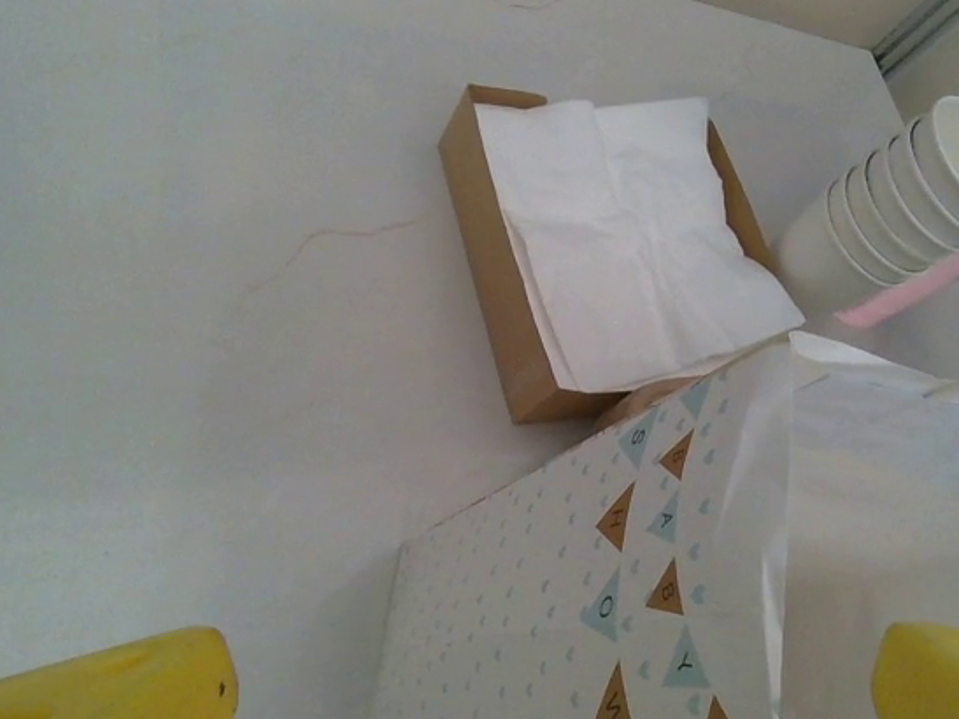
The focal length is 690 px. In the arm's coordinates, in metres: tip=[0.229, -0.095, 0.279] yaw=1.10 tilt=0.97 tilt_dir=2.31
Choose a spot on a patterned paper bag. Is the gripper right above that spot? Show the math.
Patterned paper bag: at (560, 651)
Where the gripper would land: (286, 707)
Error right in the picture ≈ 0.039 m
Error up in the picture ≈ 0.009 m
Picture right, in the arm's axes = (cos(yaw), sin(yaw)) = (cos(1.10), sin(1.10)) = (0.454, 0.891)
Picture up, in the arm's axes = (-sin(yaw), cos(yaw)) = (-0.891, 0.454)
Move = error right × picture right + error up × picture up = 0.039 × (0.454, 0.891) + 0.009 × (-0.891, 0.454) = (0.010, 0.039) m
Goal = tip + move = (0.229, -0.095) + (0.010, 0.039) = (0.239, -0.056) m
Length of the move = √(0.010² + 0.039²) = 0.040 m
Lined up (within 0.02 m)? 0.040 ≥ 0.02, so no
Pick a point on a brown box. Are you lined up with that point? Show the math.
Brown box: at (481, 248)
Where the gripper would land: (286, 707)
Error right in the picture ≈ 0.074 m
Error up in the picture ≈ 0.260 m
Picture right, in the arm's axes = (cos(yaw), sin(yaw)) = (cos(1.10), sin(1.10)) = (0.454, 0.891)
Picture up, in the arm's axes = (-sin(yaw), cos(yaw)) = (-0.891, 0.454)
Move = error right × picture right + error up × picture up = 0.074 × (0.454, 0.891) + 0.260 × (-0.891, 0.454) = (-0.198, 0.184) m
Goal = tip + move = (0.229, -0.095) + (-0.198, 0.184) = (0.031, 0.089) m
Length of the move = √((-0.198)² + 0.184²) = 0.270 m
Lined up (within 0.02 m)? 0.270 ≥ 0.02, so no
